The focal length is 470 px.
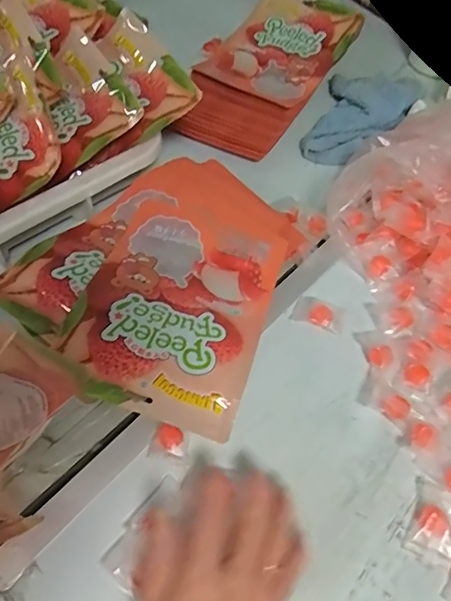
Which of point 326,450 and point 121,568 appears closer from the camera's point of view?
point 121,568

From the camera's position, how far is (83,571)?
1.123ft

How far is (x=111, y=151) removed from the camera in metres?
0.48

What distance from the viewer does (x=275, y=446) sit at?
395 millimetres

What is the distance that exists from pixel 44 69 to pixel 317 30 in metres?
0.40

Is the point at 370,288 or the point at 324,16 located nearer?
the point at 370,288

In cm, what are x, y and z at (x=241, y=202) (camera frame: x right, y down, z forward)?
(1.8, -10.8, 51.5)

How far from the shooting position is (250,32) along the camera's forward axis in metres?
0.68

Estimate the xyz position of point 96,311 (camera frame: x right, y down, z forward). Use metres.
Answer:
(-0.108, 0.009, 0.393)

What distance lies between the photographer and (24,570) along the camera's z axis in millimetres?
342

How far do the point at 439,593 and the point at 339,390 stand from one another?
16.0 centimetres

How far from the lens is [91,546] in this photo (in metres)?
0.35

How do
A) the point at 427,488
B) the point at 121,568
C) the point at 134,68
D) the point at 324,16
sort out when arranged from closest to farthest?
1. the point at 121,568
2. the point at 427,488
3. the point at 134,68
4. the point at 324,16

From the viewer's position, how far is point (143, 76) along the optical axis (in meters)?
0.50

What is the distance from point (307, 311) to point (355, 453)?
0.14 metres

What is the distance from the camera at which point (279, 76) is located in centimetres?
64.2

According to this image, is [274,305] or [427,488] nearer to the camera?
[427,488]

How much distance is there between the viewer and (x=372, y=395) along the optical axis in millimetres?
404

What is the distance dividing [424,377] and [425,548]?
0.14 metres

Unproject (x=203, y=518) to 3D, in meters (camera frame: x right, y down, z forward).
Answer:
(-0.015, 0.146, 0.318)

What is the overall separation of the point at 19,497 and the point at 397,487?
0.30 meters

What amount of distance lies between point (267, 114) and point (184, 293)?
30.5 cm

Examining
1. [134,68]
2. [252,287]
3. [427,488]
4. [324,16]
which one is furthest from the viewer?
[324,16]
